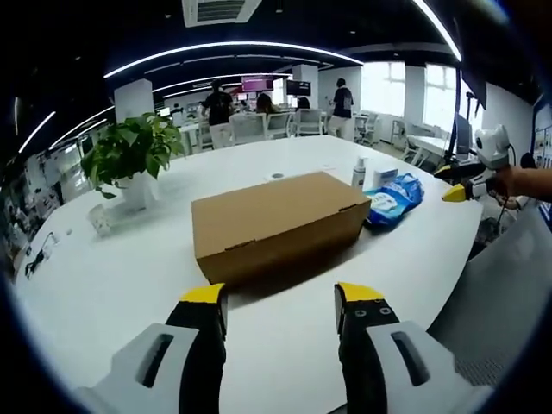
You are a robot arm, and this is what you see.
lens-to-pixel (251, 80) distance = 111.9 inches
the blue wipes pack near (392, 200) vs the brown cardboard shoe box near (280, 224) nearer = The brown cardboard shoe box
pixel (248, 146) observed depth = 40.3 inches
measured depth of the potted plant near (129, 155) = 13.4 inches
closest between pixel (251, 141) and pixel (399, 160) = Pixel (399, 160)
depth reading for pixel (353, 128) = 148.3 inches
